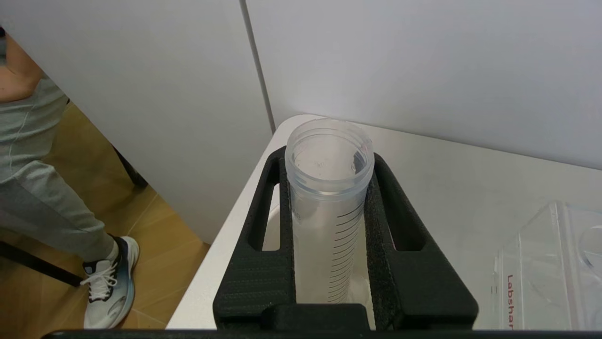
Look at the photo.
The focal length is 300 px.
(1) So how far away from us is the spot at pixel <48, 309> in this picture in m?
Solution: About 1.027 m.
(2) From the camera's point of view, is the emptied test tube at <330, 207> more than 0.3 m away? Reply YES or NO.
Solution: NO
(3) Judging from the image, how far is the spot at pixel <144, 292> from the spot at pixel <68, 275> in m?
Solution: It's about 0.250 m.
(4) Work out how far the spot at pixel <198, 97> is from the camera's viewpoint. Use m.
Solution: Around 0.394 m.
